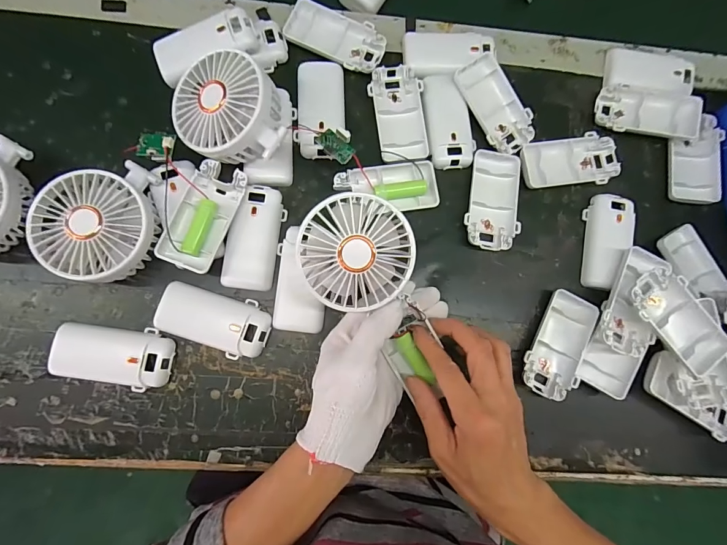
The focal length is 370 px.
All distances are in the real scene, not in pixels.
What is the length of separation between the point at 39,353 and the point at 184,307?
0.122 m

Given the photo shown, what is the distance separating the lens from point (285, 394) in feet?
1.069

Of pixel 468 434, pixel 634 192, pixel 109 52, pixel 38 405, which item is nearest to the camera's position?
pixel 468 434

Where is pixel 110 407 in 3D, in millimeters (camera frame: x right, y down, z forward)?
(-211, 113, 313)

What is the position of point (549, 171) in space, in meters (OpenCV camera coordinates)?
(0.182, -0.099, 0.367)

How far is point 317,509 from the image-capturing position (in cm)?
27.1

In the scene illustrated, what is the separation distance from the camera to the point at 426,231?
0.361 meters

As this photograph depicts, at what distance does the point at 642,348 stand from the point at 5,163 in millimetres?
562

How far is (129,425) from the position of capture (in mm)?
312

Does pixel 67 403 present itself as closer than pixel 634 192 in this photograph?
Yes

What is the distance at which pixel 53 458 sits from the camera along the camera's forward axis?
30.4cm

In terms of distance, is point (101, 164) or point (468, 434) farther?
point (101, 164)

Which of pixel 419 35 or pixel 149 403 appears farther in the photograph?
pixel 419 35

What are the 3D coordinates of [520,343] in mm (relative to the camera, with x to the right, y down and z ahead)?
(147, 66, 349)

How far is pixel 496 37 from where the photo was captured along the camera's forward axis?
1.267 feet

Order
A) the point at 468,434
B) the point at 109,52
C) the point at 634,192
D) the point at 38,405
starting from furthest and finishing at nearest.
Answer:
the point at 634,192 → the point at 109,52 → the point at 38,405 → the point at 468,434

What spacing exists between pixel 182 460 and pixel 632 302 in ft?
1.348

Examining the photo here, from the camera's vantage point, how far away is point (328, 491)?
0.876ft

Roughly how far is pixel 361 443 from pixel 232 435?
4.73 inches

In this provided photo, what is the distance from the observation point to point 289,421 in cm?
32.3

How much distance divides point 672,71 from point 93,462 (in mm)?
663

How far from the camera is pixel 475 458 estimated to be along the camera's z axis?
0.254 metres

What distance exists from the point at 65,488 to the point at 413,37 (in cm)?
136.4
